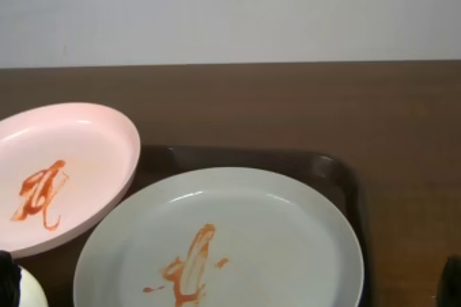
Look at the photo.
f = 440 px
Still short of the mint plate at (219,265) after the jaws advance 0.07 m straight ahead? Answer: Yes.
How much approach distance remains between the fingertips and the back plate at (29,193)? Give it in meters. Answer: Approximately 0.248 m.
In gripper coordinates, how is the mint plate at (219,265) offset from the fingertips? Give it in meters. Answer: Using the gripper's own axes, the move from the fingertips to the mint plate at (219,265) is 0.006 m to the left, 0.156 m down and 0.167 m forward.
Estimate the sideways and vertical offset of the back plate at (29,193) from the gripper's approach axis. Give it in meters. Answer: Move the gripper 0.174 m to the left and 0.153 m down.
